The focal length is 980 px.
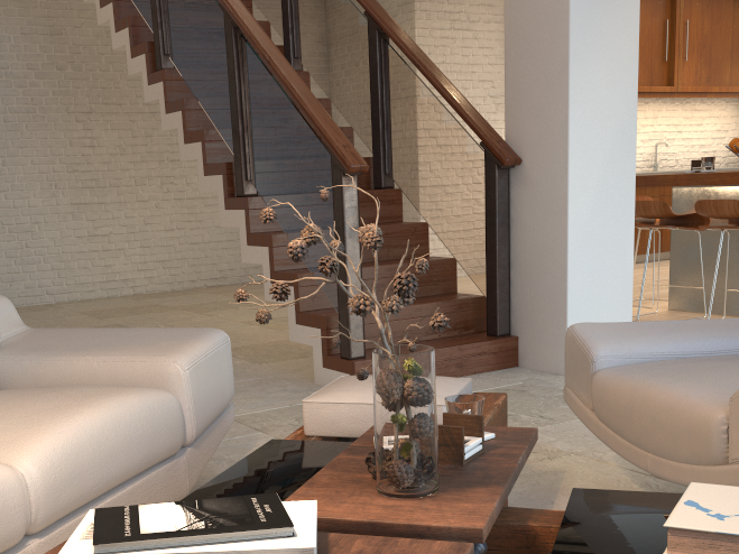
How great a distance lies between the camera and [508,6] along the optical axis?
498cm

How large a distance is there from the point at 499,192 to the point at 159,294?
209 inches

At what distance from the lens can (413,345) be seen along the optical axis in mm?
1725

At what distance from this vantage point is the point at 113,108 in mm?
9458

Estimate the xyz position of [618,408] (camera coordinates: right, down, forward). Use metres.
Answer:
(0.68, 0.36, 2.66)

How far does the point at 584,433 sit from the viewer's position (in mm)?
3702

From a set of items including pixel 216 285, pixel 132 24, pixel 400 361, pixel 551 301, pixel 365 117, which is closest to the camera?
pixel 400 361

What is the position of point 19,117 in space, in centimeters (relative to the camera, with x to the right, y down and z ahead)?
(-314, -141, 899)

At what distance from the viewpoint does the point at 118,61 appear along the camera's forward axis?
947 centimetres

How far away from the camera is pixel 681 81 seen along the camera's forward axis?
1075cm

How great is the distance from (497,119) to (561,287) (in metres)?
5.44

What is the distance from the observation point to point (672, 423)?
2418mm

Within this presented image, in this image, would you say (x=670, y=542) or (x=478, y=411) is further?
(x=478, y=411)

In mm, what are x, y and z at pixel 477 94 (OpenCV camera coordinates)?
(1029, -1719, 9829)

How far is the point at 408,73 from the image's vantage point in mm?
5601

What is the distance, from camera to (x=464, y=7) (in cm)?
969

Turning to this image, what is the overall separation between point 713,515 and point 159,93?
16.9 ft

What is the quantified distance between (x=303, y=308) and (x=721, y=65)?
775 cm

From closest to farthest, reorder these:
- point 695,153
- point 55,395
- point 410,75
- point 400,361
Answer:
1. point 400,361
2. point 55,395
3. point 410,75
4. point 695,153

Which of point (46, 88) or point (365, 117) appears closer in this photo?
point (365, 117)

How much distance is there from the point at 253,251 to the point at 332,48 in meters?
1.60

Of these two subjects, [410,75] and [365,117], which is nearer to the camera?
[410,75]

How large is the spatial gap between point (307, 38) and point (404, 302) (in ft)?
15.8
